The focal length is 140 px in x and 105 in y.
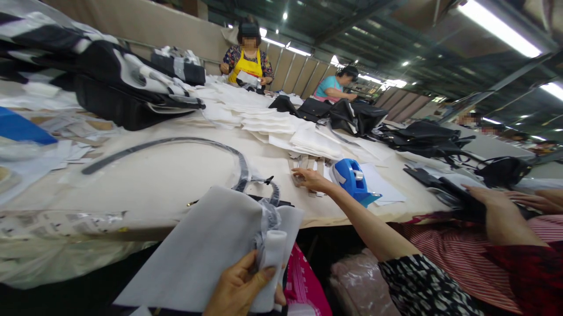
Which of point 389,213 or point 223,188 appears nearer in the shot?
point 223,188

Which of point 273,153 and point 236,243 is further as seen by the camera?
point 273,153

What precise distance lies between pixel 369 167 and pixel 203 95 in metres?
1.058

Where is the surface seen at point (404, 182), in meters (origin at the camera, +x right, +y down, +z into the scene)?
(0.607, 0.172, 0.682)

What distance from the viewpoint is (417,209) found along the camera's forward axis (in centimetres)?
53.2

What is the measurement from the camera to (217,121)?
61.4 cm

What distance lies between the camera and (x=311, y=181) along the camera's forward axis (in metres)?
0.374

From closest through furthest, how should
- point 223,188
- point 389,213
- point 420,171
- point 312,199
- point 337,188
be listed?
1. point 223,188
2. point 337,188
3. point 312,199
4. point 389,213
5. point 420,171

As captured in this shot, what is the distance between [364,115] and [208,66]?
228.6 cm

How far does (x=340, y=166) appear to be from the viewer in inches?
20.43

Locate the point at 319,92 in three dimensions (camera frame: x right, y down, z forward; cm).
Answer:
(46.2, -106.3, 170.9)

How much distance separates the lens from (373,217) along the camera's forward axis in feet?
0.927

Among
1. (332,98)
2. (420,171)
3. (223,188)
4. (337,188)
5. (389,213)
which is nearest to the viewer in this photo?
(223,188)

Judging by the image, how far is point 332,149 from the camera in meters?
0.584

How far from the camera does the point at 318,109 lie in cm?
114.3

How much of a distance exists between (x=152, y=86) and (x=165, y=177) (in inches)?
14.68

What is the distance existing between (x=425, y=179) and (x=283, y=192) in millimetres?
844

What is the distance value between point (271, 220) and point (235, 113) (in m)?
0.663

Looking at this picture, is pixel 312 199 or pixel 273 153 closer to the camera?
pixel 312 199

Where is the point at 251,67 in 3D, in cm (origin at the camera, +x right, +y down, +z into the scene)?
(-29.3, -112.7, 130.5)

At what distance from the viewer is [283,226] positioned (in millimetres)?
285

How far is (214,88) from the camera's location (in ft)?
3.050

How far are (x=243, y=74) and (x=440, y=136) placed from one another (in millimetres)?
1758
